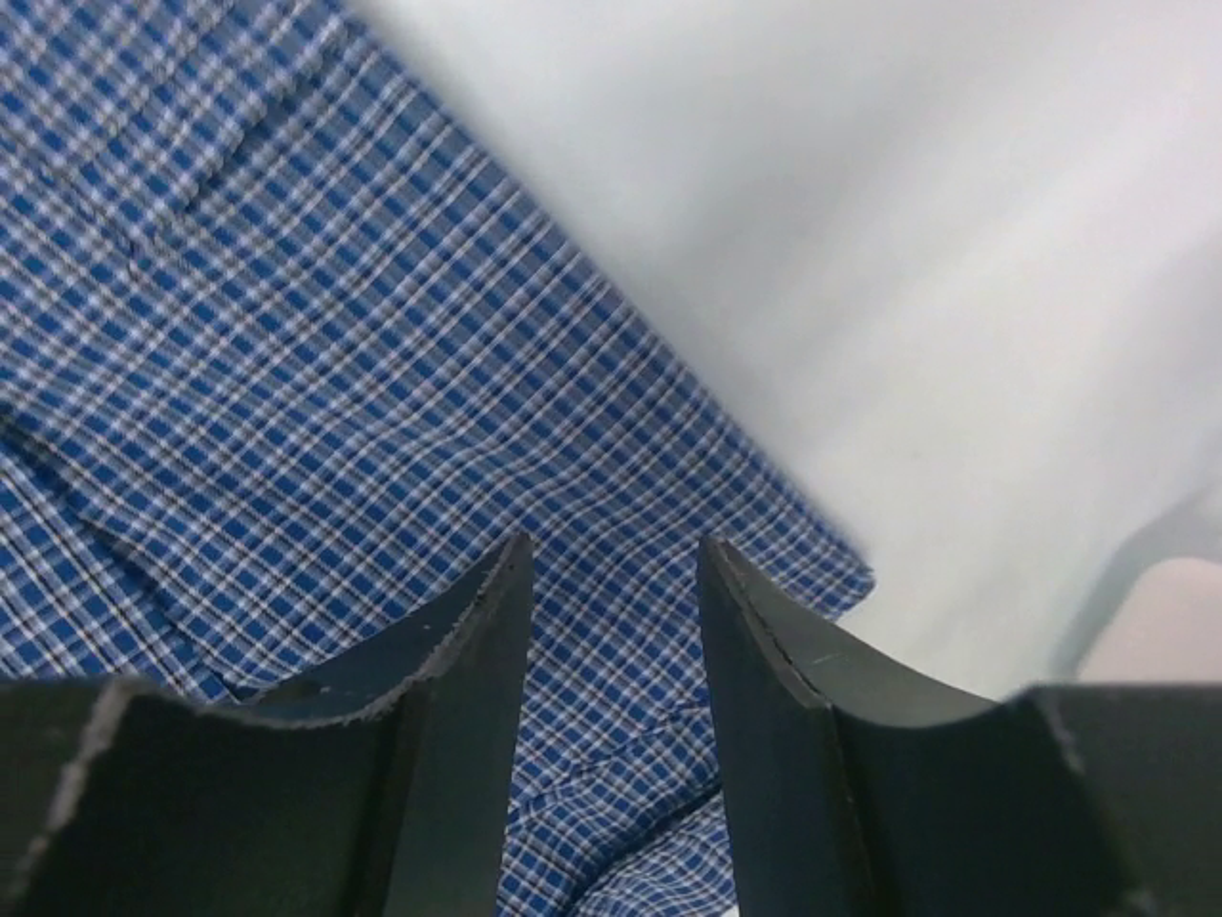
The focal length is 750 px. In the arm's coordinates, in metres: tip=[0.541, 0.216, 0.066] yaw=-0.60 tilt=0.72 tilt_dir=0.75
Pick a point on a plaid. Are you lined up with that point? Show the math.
Plaid: at (312, 362)
Where the gripper would land if it went straight down: (584, 498)
Gap right in the image ≈ -0.059 m
Gap up in the image ≈ 0.033 m
Image right, in the arm's axes = (cos(yaw), sin(yaw)) = (cos(-0.60), sin(-0.60)) = (0.825, -0.565)
Image up, in the arm's axes = (-sin(yaw), cos(yaw)) = (0.565, 0.825)
Move = gap right × image right + gap up × image up = -0.059 × (0.825, -0.565) + 0.033 × (0.565, 0.825) = (-0.030, 0.061) m
New position = tip + move = (0.541, 0.216) + (-0.030, 0.061) = (0.511, 0.277) m
Length of the move = √((-0.030)² + 0.061²) = 0.068 m
Lined up (within 0.02 m)? 0.068 ≥ 0.02, so no
